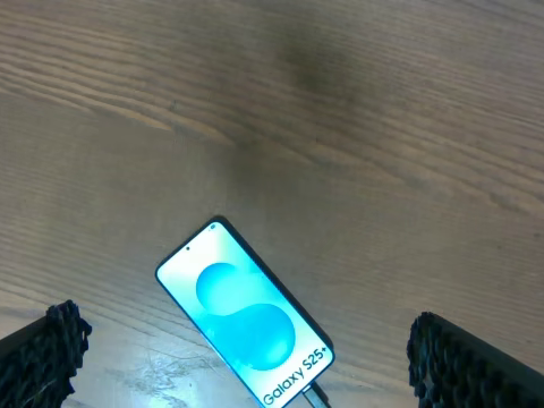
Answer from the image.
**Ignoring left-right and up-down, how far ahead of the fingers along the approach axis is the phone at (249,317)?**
about 16.5 centimeters

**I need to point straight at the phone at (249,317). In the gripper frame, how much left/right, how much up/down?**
0.3 centimeters to the right and 15.0 centimeters down

